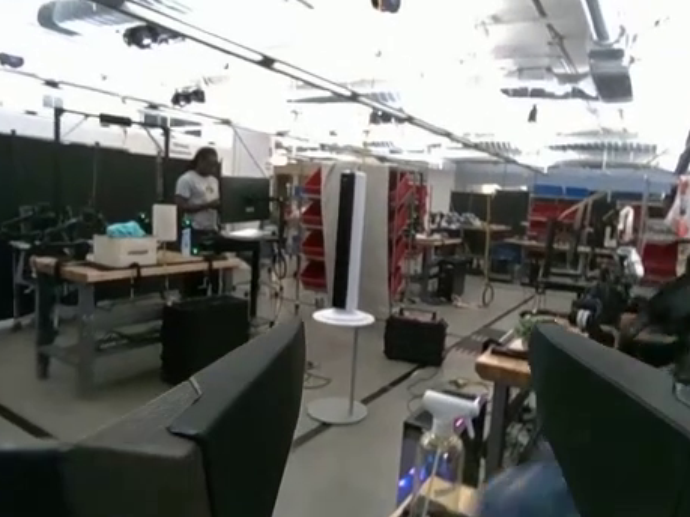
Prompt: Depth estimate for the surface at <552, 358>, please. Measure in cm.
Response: 9.0 centimetres

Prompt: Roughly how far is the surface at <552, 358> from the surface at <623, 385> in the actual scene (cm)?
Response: 2.0 centimetres

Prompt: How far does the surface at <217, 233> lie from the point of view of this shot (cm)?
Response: 413.2 centimetres

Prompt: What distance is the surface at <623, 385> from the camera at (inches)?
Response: 2.8 inches

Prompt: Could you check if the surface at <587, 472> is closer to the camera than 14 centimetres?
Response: yes

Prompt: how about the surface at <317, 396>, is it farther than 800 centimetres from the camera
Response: no

